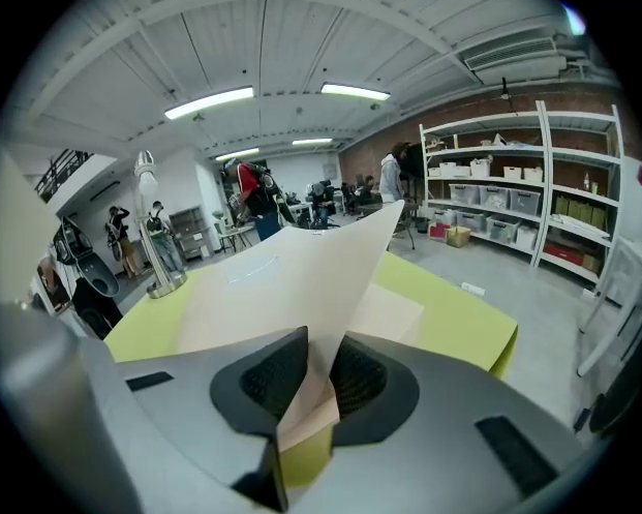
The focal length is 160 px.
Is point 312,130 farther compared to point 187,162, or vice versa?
point 312,130

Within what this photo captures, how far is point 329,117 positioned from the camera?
10.319 feet

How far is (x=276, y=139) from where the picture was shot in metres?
3.800

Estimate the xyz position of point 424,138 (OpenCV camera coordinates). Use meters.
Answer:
(1.826, -2.076, 2.051)

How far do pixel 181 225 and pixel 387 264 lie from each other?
4533mm

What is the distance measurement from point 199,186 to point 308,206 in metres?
2.768

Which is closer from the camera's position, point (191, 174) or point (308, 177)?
point (191, 174)

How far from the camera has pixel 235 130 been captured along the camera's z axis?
2.840 m

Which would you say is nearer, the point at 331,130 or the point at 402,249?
the point at 402,249

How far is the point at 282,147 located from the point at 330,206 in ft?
9.803

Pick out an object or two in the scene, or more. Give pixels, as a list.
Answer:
- lamp (166, 286)

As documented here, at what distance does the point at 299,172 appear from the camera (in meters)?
4.982

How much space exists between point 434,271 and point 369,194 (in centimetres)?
289.1

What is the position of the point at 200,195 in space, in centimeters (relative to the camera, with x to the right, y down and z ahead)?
(-292.8, -147.6, 306.9)

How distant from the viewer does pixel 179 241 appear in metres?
3.068

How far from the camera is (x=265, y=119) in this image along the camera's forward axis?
2.710 meters

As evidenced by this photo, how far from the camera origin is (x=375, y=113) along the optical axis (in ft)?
9.857

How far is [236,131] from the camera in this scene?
290.0 centimetres
